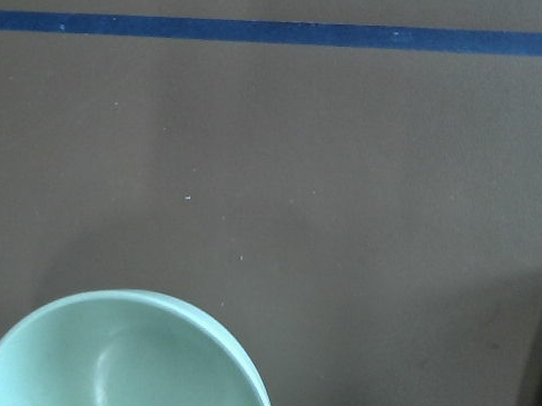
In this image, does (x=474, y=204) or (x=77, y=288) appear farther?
(x=77, y=288)

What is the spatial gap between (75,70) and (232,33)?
0.083 m

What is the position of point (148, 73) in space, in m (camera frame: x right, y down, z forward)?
(-0.061, -0.064, 0.254)

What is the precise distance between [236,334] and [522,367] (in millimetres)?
134

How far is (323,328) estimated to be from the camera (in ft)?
0.830

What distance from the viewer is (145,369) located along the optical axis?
0.255 m

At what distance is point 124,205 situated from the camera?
260 millimetres

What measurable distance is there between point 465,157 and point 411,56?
0.052 meters

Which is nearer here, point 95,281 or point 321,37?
point 321,37

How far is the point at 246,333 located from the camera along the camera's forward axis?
258 mm

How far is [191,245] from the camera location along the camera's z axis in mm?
258

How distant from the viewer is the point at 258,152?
0.821ft

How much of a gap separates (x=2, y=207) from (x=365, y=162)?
190mm

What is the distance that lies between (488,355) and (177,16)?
21.9 centimetres

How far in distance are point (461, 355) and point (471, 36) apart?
14.7cm

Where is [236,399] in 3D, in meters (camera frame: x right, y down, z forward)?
(-0.017, 0.095, 0.248)

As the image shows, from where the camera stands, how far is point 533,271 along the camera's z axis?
0.786 feet

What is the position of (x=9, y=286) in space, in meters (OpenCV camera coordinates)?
(-0.141, 0.045, 0.270)

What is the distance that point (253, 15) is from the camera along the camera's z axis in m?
0.245

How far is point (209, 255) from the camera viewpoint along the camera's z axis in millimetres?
257
